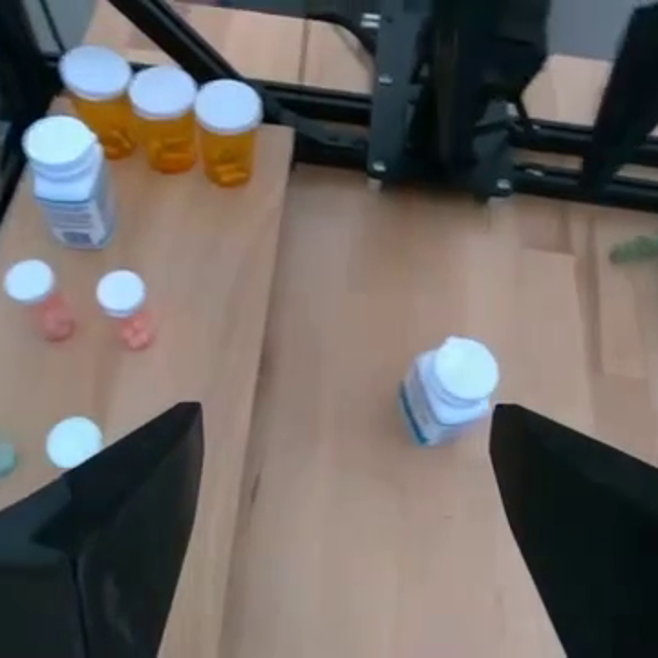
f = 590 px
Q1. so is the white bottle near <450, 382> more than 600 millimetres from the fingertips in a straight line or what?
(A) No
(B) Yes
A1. A

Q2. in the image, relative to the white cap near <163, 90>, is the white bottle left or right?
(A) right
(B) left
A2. A

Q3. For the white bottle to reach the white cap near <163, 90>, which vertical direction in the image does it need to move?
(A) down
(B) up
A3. B

